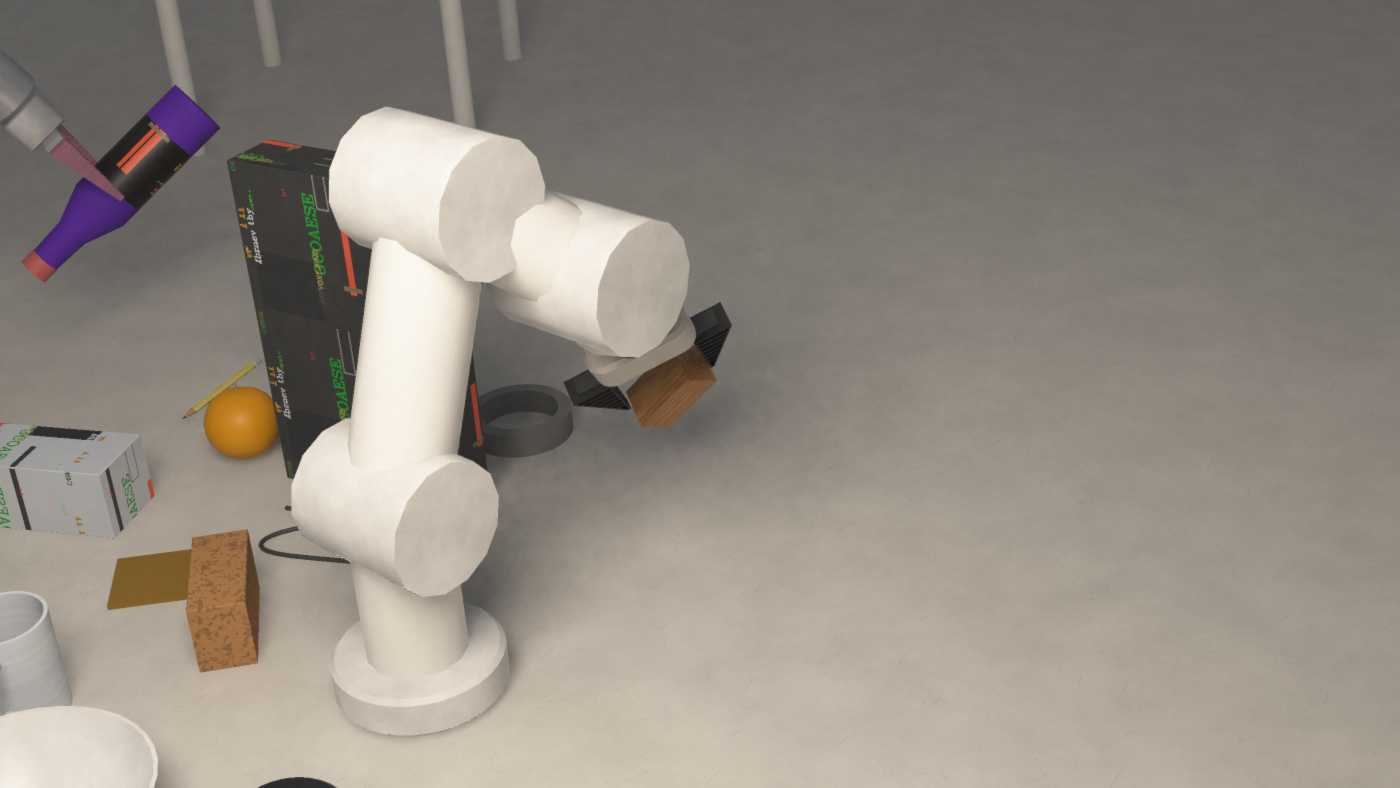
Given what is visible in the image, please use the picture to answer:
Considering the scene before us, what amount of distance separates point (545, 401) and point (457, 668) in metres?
0.449

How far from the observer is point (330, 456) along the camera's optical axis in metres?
1.273

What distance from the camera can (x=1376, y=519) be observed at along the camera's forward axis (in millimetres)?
1502

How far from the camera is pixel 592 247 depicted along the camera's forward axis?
124.1 centimetres

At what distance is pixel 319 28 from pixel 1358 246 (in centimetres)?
171.8

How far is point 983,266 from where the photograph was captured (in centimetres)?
198.3

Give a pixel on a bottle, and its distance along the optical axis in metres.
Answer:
(130,175), 1.733 metres

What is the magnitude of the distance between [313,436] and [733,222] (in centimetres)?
69.6

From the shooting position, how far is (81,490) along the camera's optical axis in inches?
61.30

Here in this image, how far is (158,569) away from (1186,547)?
87.6 cm

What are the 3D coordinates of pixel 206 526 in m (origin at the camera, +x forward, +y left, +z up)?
(1.587, 0.443, -0.119)

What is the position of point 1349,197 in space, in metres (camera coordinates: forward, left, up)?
(2.100, -0.773, 0.234)

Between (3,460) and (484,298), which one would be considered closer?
(3,460)

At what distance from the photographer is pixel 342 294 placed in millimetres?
1505

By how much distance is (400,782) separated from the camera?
1271 mm

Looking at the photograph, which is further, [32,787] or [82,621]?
[82,621]

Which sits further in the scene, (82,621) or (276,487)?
(276,487)

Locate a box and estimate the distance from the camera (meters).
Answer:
(223,601), 1.377 meters

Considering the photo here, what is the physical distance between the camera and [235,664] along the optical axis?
1399 millimetres
